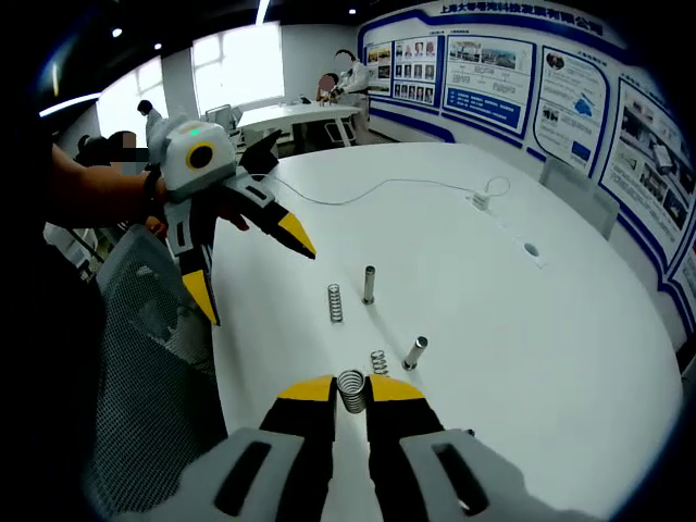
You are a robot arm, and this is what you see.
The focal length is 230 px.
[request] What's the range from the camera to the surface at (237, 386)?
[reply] 0.214 metres
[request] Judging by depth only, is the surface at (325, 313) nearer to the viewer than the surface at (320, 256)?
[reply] yes
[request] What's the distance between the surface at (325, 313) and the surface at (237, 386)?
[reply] 0.144 metres
